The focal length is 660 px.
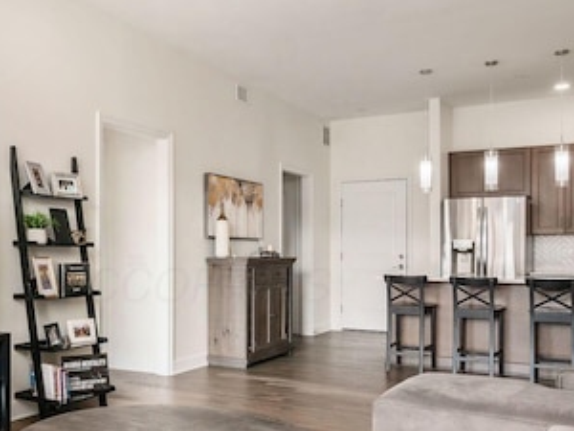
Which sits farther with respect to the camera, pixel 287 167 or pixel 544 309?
pixel 287 167

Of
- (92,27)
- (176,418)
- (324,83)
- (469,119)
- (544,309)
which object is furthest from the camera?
(469,119)

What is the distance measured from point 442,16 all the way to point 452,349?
2.85 meters

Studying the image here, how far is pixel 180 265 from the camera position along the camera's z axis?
5.93 meters

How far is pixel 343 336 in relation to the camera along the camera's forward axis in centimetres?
852

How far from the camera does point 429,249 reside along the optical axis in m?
8.74

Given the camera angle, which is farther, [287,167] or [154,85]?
[287,167]

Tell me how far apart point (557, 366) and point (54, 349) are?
4.15 m

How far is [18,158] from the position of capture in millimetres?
4133

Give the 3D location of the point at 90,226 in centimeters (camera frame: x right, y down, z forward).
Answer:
(-145, 9, 474)

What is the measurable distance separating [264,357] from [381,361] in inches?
45.6

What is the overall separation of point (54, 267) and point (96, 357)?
0.68 m

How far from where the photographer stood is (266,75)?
692 centimetres

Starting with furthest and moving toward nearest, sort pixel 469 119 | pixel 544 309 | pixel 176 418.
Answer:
pixel 469 119 > pixel 544 309 > pixel 176 418

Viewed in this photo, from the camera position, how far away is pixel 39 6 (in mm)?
4433

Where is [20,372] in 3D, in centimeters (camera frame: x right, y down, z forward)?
(-173, 102, 405)

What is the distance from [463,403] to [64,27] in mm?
3644

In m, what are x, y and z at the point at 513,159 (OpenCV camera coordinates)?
(2.63, -0.62, 8.28)

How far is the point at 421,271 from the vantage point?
875 cm

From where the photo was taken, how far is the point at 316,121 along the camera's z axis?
354 inches

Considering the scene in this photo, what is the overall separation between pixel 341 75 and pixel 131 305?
322cm

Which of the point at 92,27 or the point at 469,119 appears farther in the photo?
the point at 469,119

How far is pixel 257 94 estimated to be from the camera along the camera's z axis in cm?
742
